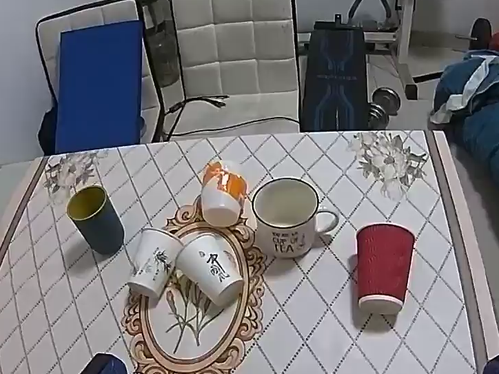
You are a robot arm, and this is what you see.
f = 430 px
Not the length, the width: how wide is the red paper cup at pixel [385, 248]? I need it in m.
0.073 meters

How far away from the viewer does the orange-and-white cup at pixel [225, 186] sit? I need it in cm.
65.3 centimeters

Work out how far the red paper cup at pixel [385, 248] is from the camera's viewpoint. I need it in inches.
22.5 inches

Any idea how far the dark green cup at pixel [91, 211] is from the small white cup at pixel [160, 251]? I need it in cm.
15.0 centimeters

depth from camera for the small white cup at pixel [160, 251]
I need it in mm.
592 millimeters

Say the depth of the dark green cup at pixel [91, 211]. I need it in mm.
622 millimeters

